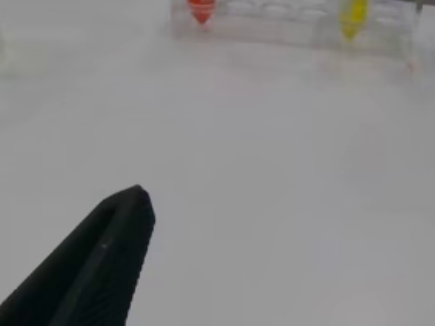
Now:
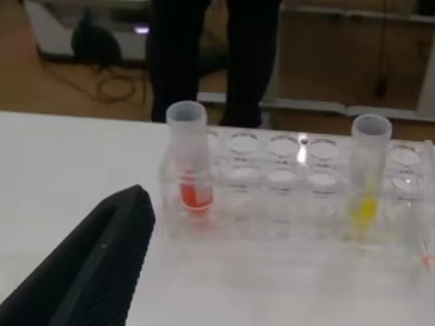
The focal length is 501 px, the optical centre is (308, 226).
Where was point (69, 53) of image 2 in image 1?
hidden
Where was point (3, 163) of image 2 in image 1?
out of view
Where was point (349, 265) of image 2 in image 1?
[341, 64]
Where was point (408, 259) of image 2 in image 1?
[394, 63]
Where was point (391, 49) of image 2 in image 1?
hidden
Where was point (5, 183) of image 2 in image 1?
out of view
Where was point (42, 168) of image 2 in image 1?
out of view
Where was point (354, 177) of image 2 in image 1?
out of view
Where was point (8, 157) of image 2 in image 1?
out of view
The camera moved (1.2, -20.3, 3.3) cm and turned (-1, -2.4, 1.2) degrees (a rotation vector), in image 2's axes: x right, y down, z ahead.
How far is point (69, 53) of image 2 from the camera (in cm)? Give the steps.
Match in image 1: hidden, so can't triangulate
Depth ~ 207.4 cm
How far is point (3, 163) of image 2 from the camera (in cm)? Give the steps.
Match in image 1: out of view, so can't triangulate
Depth ~ 52.8 cm
